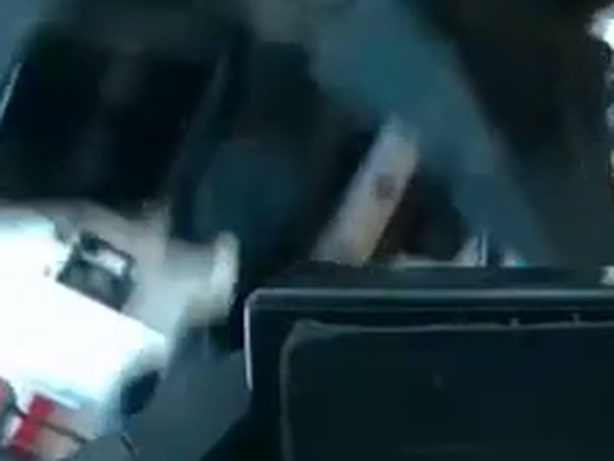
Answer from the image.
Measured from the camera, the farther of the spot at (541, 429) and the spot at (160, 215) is the spot at (160, 215).
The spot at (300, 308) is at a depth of 0.08m.
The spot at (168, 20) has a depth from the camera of 0.18m.
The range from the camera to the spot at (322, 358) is 0.08m.
